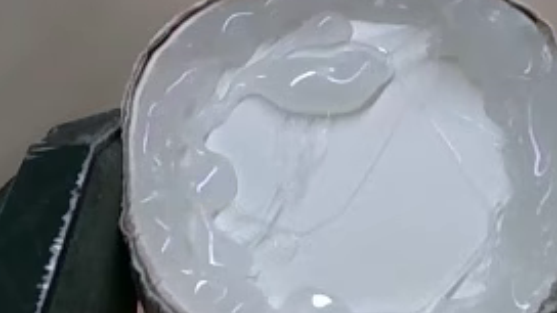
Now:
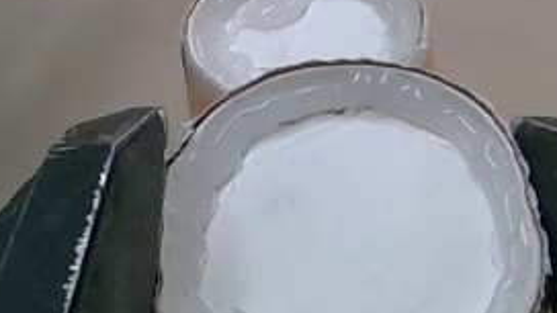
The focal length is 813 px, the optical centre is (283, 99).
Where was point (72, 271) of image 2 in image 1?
on the gripper
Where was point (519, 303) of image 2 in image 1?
moved
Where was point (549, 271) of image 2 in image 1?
on the gripper
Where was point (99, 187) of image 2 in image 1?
on the gripper
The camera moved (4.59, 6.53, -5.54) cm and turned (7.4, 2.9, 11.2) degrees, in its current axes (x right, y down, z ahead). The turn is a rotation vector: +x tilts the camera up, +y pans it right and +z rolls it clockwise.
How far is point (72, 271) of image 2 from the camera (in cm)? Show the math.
Match in image 1: it moves with the camera, so can't triangulate
Depth by eye ~ 6.4 cm
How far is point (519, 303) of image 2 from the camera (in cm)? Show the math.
Match in image 1: it moved, so can't triangulate
Depth by eye ~ 8.5 cm
